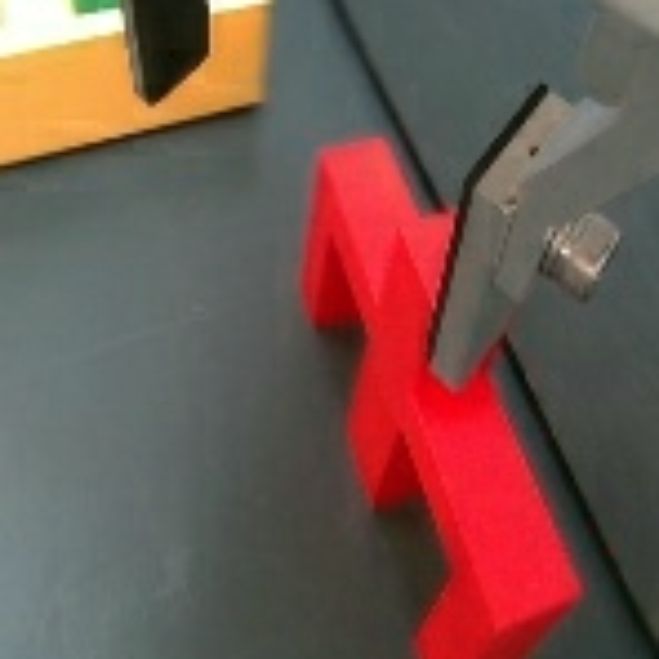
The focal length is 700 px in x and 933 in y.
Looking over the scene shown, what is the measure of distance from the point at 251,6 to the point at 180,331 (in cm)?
13.1

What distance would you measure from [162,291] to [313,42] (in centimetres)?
17.3

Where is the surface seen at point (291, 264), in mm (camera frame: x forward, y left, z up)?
(348, 19, 24)

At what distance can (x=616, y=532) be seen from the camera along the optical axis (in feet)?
0.971

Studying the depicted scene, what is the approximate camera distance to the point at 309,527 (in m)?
0.287

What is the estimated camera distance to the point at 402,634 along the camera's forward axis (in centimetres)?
27.3

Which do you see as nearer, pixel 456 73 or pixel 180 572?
pixel 180 572

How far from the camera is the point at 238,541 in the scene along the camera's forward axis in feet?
0.915

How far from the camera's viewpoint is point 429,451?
0.235m

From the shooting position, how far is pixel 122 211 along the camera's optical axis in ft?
1.135

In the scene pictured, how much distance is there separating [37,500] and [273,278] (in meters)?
0.135

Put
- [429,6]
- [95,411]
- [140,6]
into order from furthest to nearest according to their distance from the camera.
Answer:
[429,6]
[95,411]
[140,6]

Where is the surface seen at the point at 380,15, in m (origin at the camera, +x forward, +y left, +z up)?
(0.417, -0.030, 0.140)

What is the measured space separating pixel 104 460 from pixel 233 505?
0.185 feet

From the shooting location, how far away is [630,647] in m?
0.287

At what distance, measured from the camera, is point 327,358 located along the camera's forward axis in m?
0.327

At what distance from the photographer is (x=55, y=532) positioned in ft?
0.876

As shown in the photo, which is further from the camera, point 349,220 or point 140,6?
point 349,220

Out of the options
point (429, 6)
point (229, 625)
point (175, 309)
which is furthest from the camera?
point (429, 6)

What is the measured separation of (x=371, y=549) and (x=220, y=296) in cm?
11.5

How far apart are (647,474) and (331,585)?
13.2 cm

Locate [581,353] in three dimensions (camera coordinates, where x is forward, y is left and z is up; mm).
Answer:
(316, -110, -8)
